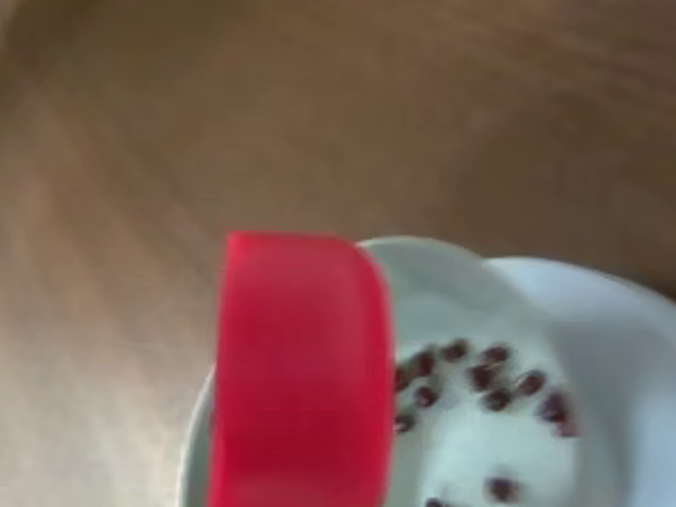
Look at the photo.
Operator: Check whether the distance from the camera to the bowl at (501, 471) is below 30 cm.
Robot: yes
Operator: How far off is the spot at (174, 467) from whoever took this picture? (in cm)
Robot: 35.2 cm
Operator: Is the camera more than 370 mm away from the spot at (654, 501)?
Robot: no
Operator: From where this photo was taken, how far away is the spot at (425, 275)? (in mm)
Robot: 198 mm
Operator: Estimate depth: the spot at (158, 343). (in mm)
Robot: 398 mm
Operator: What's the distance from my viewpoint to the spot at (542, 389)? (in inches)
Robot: 7.8 in
